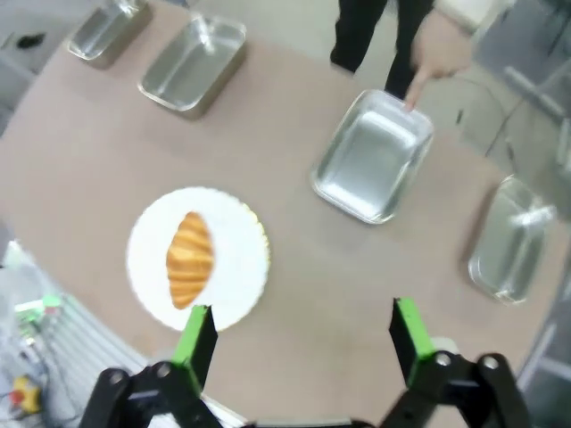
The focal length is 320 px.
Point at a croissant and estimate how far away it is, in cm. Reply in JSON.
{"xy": [189, 254], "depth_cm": 44.1}
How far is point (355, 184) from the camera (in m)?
0.49
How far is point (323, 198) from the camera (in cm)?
48.7
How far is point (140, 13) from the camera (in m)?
0.51
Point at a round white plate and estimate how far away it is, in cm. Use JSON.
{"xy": [233, 290], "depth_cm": 46.5}
